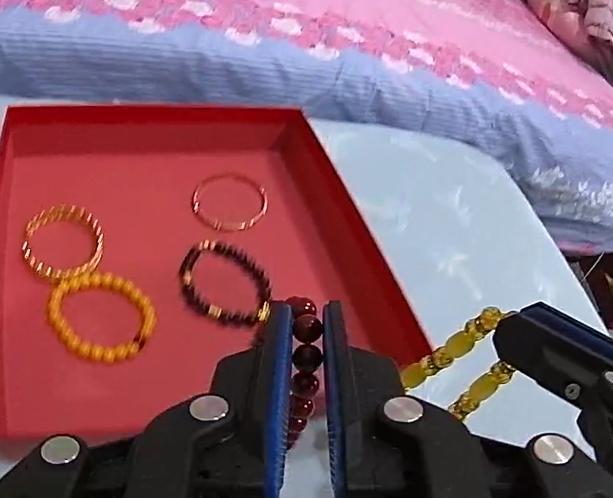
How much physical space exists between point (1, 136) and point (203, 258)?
0.165 metres

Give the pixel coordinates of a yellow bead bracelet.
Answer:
(453, 364)

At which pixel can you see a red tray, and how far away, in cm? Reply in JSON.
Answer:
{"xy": [149, 134], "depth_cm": 36.3}

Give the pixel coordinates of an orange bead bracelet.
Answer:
(101,316)

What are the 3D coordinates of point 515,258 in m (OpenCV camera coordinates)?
(0.197, 0.012, 0.432)

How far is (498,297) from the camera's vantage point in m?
0.390

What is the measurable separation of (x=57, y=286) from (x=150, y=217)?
90 millimetres

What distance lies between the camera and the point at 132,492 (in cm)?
6.2

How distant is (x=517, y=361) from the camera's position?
154 mm

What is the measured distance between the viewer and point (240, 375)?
9.8cm

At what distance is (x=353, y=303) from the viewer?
1.117 ft

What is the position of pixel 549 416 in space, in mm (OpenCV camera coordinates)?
(183, 133, 325)

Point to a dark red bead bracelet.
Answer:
(307, 364)

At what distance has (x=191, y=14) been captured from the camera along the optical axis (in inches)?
19.17

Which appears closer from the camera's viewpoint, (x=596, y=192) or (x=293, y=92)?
(x=293, y=92)

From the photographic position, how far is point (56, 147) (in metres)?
0.337

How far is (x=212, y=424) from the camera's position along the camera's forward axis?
7.8 centimetres

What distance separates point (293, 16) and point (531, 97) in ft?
1.229

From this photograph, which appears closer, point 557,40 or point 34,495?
point 34,495

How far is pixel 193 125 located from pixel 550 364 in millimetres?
318

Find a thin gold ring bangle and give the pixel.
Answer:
[228, 201]

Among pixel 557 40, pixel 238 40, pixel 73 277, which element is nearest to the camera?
pixel 73 277
